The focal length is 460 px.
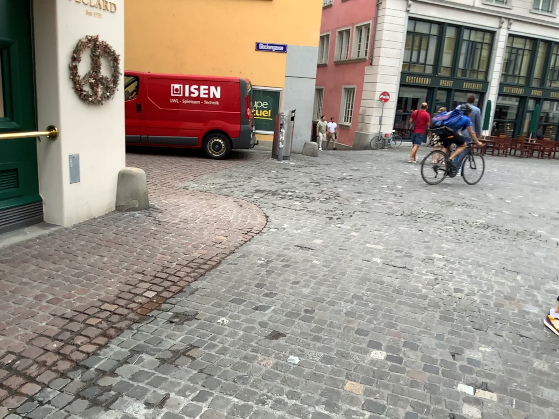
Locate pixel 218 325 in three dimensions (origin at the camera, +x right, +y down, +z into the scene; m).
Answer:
(-0.37, 0.76, 3.04)

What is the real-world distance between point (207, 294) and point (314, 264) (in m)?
1.14

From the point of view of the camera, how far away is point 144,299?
3.34 m

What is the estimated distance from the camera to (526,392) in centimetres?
245

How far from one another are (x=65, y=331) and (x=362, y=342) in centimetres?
184

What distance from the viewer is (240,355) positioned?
268cm

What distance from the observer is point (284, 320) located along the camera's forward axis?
312 centimetres

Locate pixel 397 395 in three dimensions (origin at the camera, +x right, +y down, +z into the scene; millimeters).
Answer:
(625, 947, 2369)

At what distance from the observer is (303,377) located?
8.14ft

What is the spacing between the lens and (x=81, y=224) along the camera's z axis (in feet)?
16.0

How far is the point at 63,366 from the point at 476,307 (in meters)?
2.81

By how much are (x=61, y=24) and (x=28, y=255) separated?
218 centimetres

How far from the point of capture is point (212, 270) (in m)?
3.99

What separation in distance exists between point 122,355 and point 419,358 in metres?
1.72

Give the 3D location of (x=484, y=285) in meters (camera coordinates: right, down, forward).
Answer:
(1.77, 0.64, 3.91)

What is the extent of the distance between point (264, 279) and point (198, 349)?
1.18 m

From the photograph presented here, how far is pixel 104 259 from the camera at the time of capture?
4008 mm

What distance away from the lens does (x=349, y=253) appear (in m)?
4.57
